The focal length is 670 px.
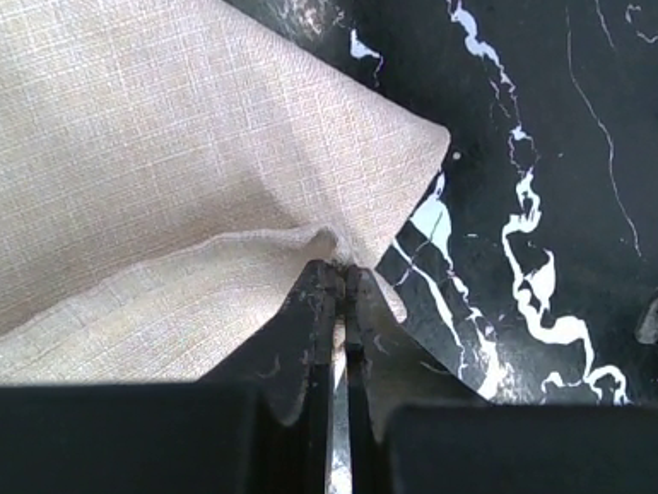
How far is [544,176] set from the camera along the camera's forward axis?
0.24 m

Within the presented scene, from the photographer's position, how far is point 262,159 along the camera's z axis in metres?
0.16

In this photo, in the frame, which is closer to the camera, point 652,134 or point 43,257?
point 43,257

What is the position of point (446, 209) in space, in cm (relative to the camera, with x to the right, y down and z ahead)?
(3.9, -1.3, 22.1)

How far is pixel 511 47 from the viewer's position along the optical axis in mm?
219

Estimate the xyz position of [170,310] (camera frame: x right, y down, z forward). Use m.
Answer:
(-0.038, 0.015, 0.163)

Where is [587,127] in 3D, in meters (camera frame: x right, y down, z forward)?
(0.098, -0.045, 0.246)

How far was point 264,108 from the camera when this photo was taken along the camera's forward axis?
15.9 centimetres

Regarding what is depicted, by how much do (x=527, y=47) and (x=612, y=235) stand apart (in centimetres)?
9.2

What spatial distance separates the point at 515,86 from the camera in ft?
0.73

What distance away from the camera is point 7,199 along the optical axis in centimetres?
14.8

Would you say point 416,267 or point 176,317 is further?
point 416,267

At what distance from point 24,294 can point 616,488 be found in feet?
0.49

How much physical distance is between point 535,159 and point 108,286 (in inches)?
6.05

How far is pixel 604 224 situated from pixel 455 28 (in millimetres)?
110

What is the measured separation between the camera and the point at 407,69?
7.88 inches

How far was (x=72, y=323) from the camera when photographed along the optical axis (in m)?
0.16

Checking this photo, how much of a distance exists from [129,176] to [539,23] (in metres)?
0.15

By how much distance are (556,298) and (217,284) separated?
0.15m

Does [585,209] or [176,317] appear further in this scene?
[585,209]

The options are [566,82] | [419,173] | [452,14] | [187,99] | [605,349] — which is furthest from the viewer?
[605,349]

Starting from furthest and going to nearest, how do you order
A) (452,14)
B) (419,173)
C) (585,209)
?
1. (585,209)
2. (452,14)
3. (419,173)

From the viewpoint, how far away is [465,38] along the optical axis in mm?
209
